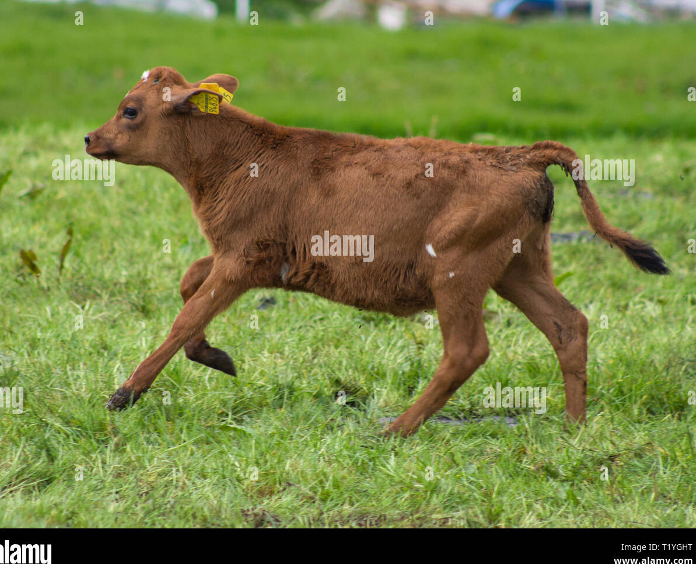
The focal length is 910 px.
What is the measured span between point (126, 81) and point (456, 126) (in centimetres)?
534

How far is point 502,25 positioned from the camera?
18224mm

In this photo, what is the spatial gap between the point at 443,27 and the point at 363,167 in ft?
44.9

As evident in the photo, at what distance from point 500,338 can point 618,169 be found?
154 inches

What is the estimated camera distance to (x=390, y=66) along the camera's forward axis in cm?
1525

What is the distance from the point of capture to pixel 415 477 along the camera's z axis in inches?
168

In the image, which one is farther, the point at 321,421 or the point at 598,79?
the point at 598,79

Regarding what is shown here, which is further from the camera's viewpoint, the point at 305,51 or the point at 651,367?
the point at 305,51

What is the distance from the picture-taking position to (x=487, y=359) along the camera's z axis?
526 cm

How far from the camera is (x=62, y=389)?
4.92m

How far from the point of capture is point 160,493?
4.11 metres

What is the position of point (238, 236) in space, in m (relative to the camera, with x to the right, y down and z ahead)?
(-0.59, -0.25, 4.91)

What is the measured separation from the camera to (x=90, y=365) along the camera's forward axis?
5281mm

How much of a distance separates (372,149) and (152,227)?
10.2 ft

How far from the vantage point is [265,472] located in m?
4.30

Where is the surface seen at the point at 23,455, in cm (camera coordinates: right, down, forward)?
(-155, 83, 435)

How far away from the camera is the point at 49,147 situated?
30.9ft

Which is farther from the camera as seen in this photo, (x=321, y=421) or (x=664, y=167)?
(x=664, y=167)

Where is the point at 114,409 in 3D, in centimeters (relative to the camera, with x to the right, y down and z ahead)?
(-121, 66, 471)

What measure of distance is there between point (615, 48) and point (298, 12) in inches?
285

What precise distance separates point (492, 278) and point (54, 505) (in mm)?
2352
